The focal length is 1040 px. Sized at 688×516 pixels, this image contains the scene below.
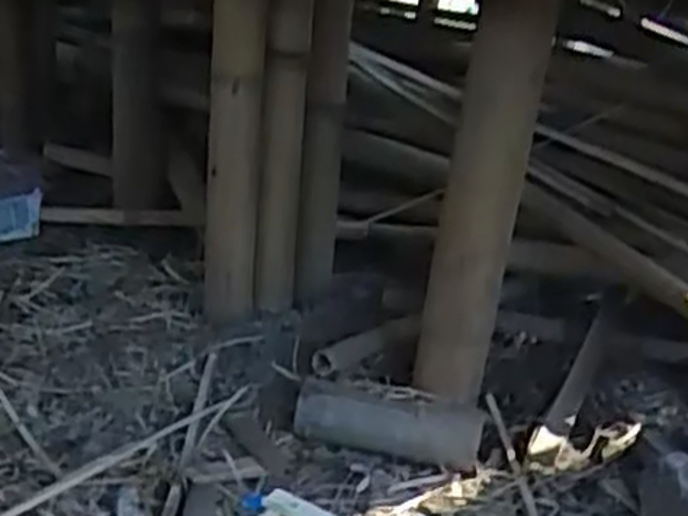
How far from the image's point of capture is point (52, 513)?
117.3 centimetres

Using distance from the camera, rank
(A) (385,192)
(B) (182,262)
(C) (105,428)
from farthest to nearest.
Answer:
(A) (385,192) > (B) (182,262) > (C) (105,428)

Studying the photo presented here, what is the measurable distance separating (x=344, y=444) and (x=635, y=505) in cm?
39.0

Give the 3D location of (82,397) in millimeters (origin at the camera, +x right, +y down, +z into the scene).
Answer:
(-375, 199, 1466)

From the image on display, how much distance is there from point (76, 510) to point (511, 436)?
0.599 m

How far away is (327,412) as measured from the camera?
1413 millimetres

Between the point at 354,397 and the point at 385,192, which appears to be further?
the point at 385,192

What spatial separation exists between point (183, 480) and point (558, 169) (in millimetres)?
842

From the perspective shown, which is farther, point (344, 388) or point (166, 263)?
point (166, 263)

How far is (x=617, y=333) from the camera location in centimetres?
170.5

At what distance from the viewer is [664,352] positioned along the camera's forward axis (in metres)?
1.636

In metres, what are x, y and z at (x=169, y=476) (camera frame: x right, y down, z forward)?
(-0.219, 0.273, 1.284)

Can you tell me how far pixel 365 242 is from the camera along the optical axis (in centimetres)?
185.9

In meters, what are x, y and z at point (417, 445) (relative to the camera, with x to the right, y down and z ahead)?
(0.099, 0.254, 1.396)

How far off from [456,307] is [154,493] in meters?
0.458

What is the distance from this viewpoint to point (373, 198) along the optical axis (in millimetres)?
2189

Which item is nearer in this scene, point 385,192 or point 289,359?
point 289,359

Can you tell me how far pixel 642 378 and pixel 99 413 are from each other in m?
0.844

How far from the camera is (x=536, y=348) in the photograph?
162.3 centimetres

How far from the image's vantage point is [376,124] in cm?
190.8

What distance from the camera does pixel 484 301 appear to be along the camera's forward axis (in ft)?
4.434

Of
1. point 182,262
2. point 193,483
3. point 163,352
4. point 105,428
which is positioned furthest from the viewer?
point 182,262

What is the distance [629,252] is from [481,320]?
415 millimetres
